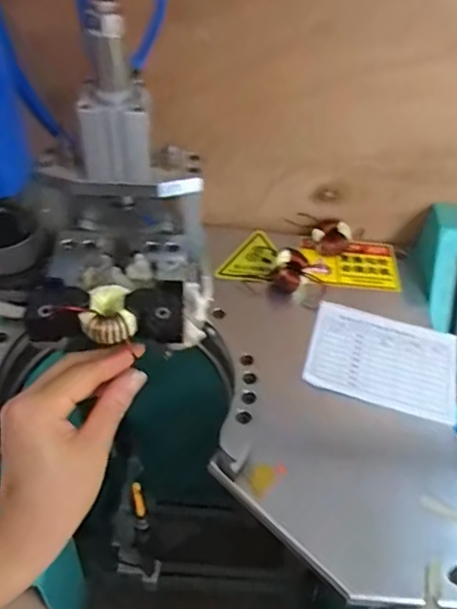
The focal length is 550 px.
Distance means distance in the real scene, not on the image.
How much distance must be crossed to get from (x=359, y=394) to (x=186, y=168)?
23.4 centimetres

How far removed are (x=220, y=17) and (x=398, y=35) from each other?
0.160m

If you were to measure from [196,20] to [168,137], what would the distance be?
0.101 m

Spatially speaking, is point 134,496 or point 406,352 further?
point 134,496

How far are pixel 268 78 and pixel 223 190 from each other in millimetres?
113

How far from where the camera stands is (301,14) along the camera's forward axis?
1.521 feet

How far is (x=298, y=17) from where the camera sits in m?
0.465

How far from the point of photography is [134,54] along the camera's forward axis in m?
0.371

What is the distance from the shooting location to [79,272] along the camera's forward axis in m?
0.405

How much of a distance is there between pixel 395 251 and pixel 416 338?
117mm

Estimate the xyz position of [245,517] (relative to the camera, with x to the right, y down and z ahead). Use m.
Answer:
(0.038, 0.466, 1.192)

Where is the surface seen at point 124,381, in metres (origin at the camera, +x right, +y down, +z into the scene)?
(-0.069, 0.051, 0.363)

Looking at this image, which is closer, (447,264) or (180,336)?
(180,336)

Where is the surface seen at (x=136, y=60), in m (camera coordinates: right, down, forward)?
(-0.063, -0.166, 0.375)

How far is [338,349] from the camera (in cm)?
49.0

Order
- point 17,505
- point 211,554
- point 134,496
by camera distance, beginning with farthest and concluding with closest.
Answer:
point 211,554 → point 134,496 → point 17,505

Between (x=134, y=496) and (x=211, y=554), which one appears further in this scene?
(x=211, y=554)

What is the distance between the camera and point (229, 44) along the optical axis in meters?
0.462

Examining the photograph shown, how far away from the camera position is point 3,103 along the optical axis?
1.146ft

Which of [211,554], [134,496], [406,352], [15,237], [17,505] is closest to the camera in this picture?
[17,505]

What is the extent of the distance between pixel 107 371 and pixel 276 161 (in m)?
0.287

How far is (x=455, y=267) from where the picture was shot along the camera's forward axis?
1.749 ft

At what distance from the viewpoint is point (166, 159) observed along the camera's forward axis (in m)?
0.405
